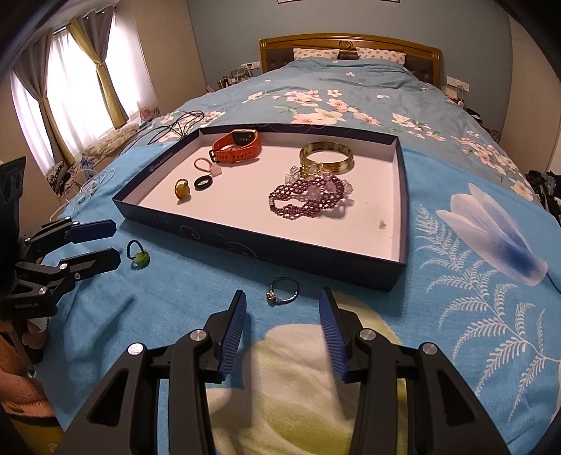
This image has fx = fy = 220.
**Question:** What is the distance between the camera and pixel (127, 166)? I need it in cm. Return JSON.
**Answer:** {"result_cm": 33.7}

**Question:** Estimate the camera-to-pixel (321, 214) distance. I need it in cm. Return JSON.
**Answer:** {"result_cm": 17.6}

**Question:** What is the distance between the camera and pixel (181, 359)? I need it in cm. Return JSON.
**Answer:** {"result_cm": 6.3}

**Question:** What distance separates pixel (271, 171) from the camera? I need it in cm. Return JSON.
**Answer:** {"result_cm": 22.7}

